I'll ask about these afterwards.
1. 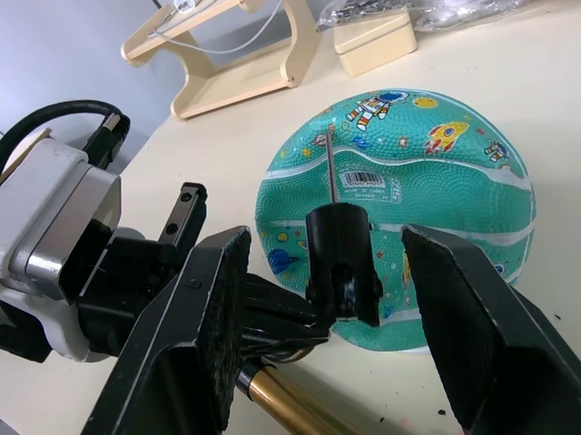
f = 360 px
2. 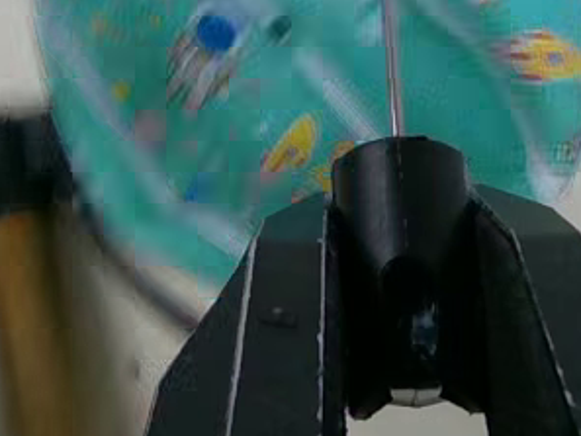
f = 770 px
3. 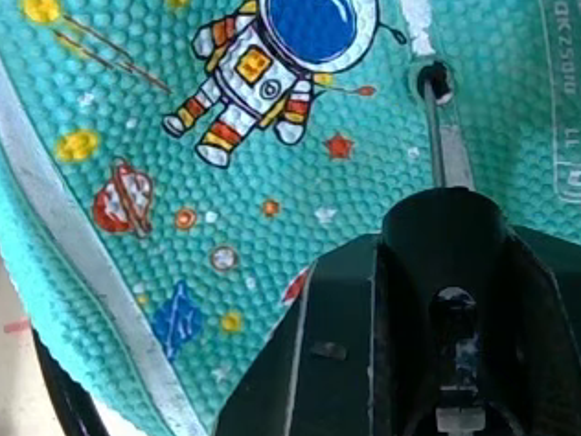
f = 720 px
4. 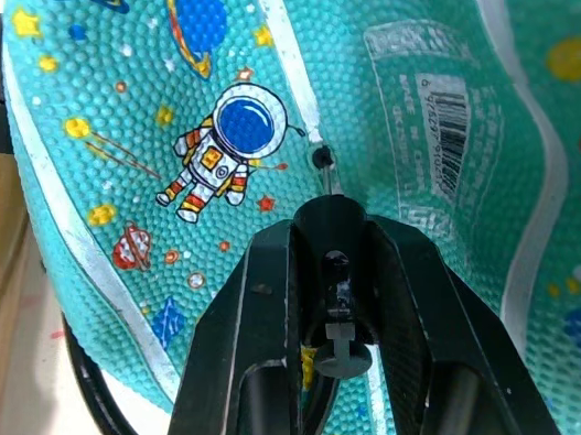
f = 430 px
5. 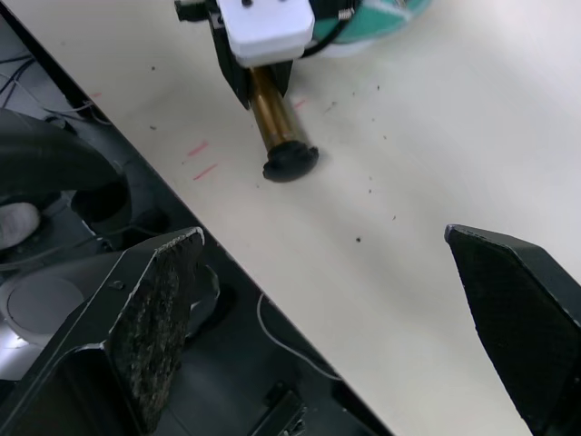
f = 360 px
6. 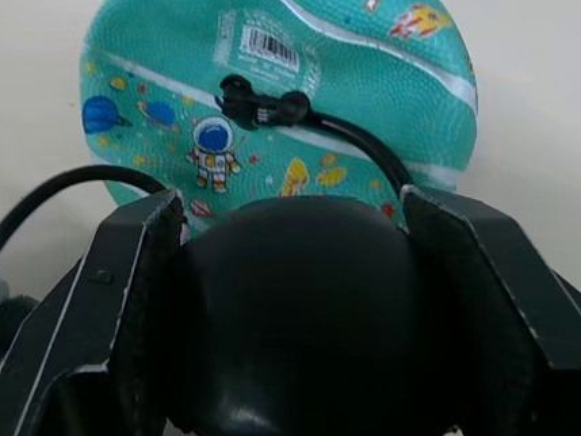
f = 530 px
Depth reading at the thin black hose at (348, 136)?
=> 212 millimeters
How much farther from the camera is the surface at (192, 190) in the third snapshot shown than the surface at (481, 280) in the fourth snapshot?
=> 26 millimeters
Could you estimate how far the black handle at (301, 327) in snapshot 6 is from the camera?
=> 70 millimeters
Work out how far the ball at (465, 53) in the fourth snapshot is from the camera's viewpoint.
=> 78 millimeters
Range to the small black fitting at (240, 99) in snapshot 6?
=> 226 millimeters
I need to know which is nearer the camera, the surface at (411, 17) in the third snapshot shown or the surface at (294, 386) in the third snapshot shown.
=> The surface at (294, 386) in the third snapshot shown
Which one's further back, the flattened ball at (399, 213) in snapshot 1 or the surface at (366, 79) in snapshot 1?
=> The surface at (366, 79) in snapshot 1
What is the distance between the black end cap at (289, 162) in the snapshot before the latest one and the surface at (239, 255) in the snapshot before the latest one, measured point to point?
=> 81 millimeters
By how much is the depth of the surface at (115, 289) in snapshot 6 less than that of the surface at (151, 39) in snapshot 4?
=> 24 millimeters
